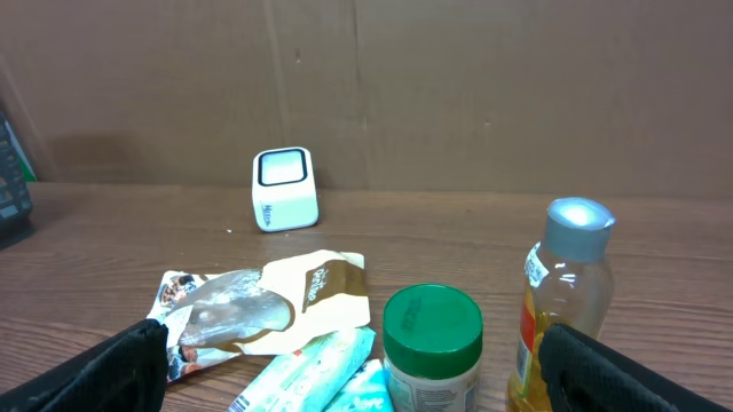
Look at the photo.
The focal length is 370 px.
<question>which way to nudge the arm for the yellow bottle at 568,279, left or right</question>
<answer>Right</answer>
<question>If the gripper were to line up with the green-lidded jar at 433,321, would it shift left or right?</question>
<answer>Right</answer>
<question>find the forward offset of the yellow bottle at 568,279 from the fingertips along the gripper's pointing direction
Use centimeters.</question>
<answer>9.4 centimeters</answer>
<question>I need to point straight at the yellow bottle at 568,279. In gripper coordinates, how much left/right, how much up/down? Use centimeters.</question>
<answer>Right by 11.0 centimeters, then down by 4.9 centimeters</answer>
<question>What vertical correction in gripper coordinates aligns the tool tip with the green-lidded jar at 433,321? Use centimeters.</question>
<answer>Down by 9.7 centimeters</answer>
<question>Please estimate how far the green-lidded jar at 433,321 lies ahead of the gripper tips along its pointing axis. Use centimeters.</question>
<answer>11.6 centimeters</answer>
